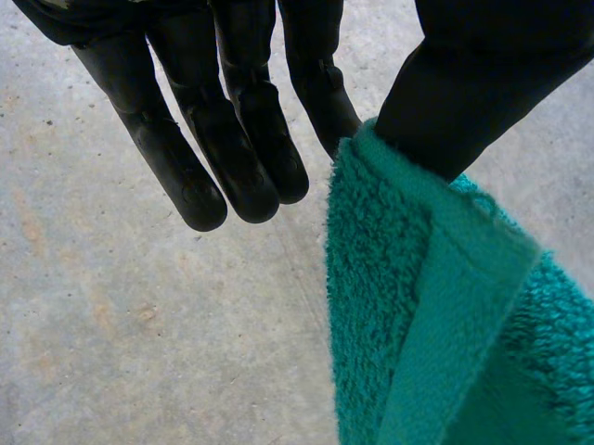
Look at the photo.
**Question:** Say which is nearer to the lens: the surface at (488, 172) or the surface at (74, 145).
**Answer:** the surface at (74, 145)

**Question:** Quick one: depth of the surface at (218, 323), in millimeters? No need to be exact. Don't use digits.
**Answer:** five hundred eighty-two millimetres

**Question:** If you stretched a string from the surface at (264, 330) straight to the surface at (115, 278), how long would it be, in millimeters? No need to be exact. Don't use digits.
**Answer:** two hundred forty-six millimetres

**Question:** quick q: the surface at (17, 416) under 200 millimetres from the cam? True or false?
**Answer:** false

**Question:** Compute the depth of the surface at (115, 278) in camera coordinates. (Unit: millimeters) No need to be exact. Don't use digits.
**Answer:** five hundred fifty-two millimetres

